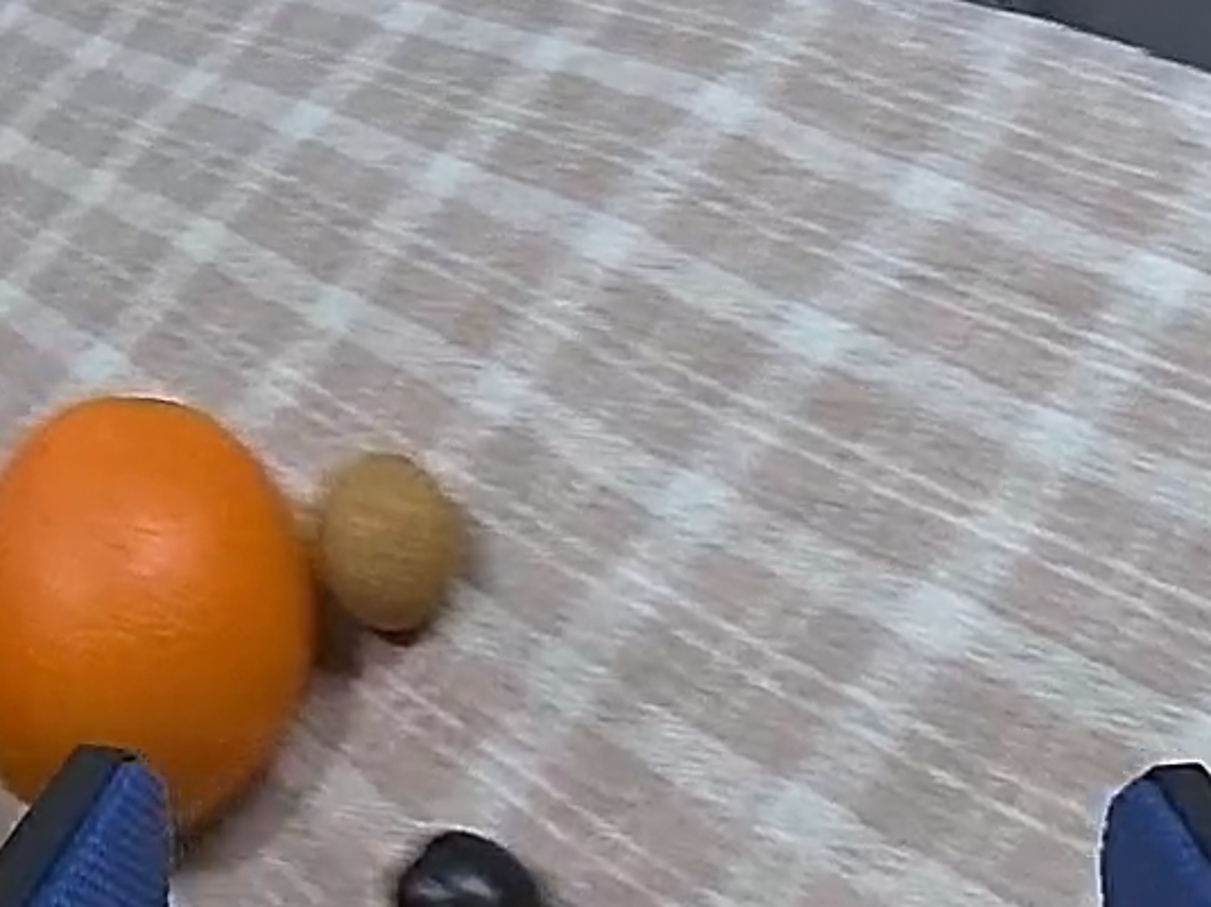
Please report the distance between the lens and the large orange at (132, 593). Use metres.
=> From the viewpoint of this photo, the large orange at (132, 593) is 0.21 meters away.
Please report the distance between the lens and the small brown fruit at (383, 521). Use metres.
=> From the viewpoint of this photo, the small brown fruit at (383, 521) is 0.23 meters away.
Please work out how wide the small brown fruit at (383, 521) is. Use metres.
=> The span of the small brown fruit at (383, 521) from edge to edge is 0.03 meters.
